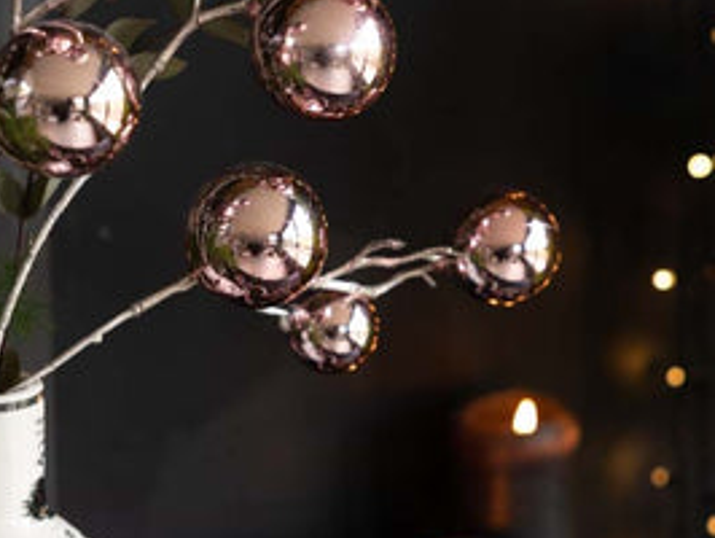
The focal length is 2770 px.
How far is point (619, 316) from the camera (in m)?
1.620
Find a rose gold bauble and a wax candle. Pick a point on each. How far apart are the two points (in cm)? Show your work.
Rose gold bauble: pixel (63, 98), depth ≈ 104.3 cm
Wax candle: pixel (533, 531), depth ≈ 149.6 cm
Gap in the image plane ≈ 30.7 cm
Depth gap = 149.6 - 104.3 = 45.3 cm
Total distance = sqrt(gap in the image plane^2 + depth gap^2) = sqrt(30.7^2 + 45.3^2) = 54.7 cm
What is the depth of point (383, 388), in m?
1.535
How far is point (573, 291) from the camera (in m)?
1.600
